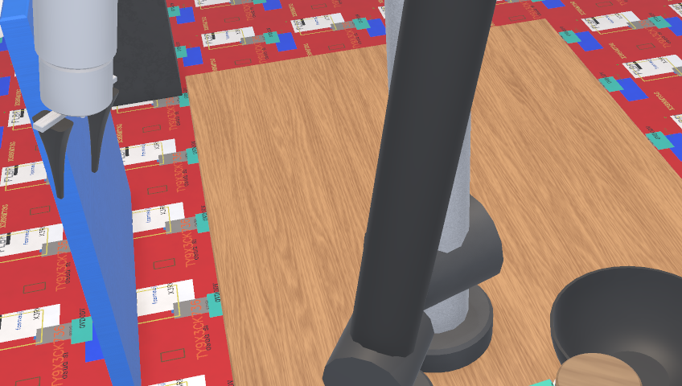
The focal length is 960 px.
the spot at x=124, y=215 or the spot at x=553, y=281 in front	spot at x=553, y=281
viewer distance to the spot at x=133, y=335 (inches)	84
the spot at x=574, y=323 distance from viewpoint (inches)	39
the spot at x=465, y=217 distance to camera (inches)	37
distance from camera to the spot at x=35, y=60 (inches)	60
the spot at x=453, y=312 z distance from camera (inches)	39
